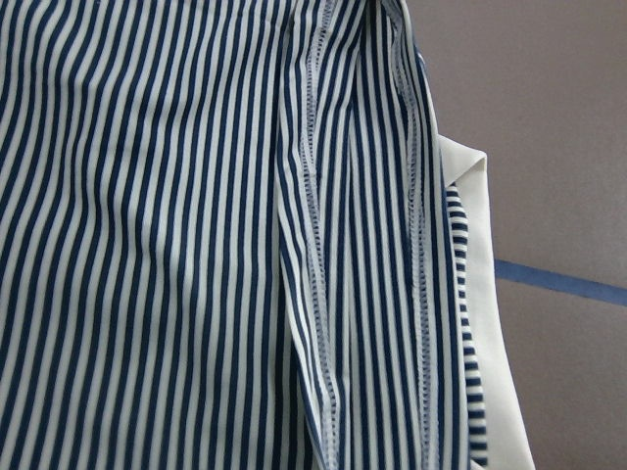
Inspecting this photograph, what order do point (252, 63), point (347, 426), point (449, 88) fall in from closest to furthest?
1. point (347, 426)
2. point (252, 63)
3. point (449, 88)

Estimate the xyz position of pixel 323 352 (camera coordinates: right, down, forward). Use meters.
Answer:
(0.004, 0.049, 0.186)

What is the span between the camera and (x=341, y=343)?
0.189 metres

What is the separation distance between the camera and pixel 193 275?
18.6cm

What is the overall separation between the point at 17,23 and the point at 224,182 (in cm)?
11.9

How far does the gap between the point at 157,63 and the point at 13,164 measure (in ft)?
0.257

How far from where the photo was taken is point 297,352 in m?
0.183

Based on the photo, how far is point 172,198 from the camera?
19.8cm

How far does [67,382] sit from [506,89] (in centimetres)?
27.8

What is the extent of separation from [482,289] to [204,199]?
0.450ft

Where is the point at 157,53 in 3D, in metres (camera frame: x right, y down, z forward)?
(-0.076, -0.087, 0.218)

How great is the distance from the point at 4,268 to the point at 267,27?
165mm

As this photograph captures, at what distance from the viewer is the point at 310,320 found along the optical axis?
0.189 meters

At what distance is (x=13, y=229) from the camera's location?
0.178 m

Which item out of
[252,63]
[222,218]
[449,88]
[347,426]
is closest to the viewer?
[347,426]

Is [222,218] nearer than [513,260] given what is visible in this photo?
Yes

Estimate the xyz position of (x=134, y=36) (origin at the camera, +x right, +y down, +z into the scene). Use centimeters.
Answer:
(-8.6, -9.4, 21.6)

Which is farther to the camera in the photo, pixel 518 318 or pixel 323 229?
pixel 518 318

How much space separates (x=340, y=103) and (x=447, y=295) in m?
0.105

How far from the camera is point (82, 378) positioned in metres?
0.168

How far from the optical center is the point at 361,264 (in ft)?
0.658

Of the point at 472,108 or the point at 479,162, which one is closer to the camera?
the point at 479,162

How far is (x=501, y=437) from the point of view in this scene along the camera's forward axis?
195 mm
